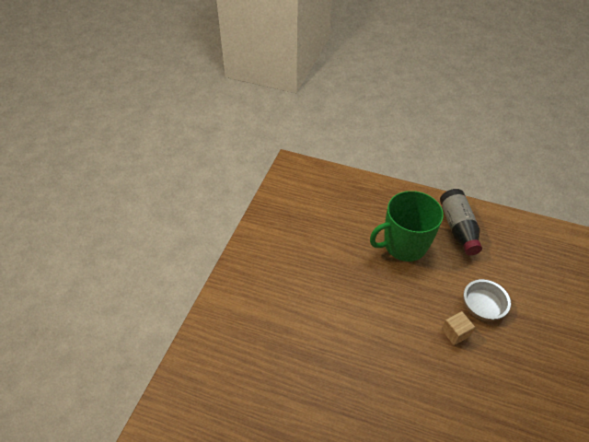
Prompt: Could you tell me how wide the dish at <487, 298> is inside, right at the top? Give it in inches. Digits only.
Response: 2.6

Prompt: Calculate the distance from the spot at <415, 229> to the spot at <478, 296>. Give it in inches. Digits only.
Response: 6.6

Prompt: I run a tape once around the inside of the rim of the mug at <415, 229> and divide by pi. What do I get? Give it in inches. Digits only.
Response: 3.6

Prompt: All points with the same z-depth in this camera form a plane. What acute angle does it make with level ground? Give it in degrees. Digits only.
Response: 40

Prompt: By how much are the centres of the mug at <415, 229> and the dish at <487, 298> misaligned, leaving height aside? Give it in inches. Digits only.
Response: 6.8

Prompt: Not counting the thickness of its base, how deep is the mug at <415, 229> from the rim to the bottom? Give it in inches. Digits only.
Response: 3.6

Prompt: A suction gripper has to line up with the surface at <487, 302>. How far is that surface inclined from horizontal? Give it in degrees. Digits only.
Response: 0

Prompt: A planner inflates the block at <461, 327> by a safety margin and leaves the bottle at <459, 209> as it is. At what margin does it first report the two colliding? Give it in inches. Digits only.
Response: 5.1

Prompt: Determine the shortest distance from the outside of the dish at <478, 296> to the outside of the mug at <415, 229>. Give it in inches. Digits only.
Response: 3.6

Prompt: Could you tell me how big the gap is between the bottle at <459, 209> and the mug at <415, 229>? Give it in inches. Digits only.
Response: 1.6

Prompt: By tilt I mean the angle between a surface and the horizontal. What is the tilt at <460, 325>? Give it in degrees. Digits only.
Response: 0

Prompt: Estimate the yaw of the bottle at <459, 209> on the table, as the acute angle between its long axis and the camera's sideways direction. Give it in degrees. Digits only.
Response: 84

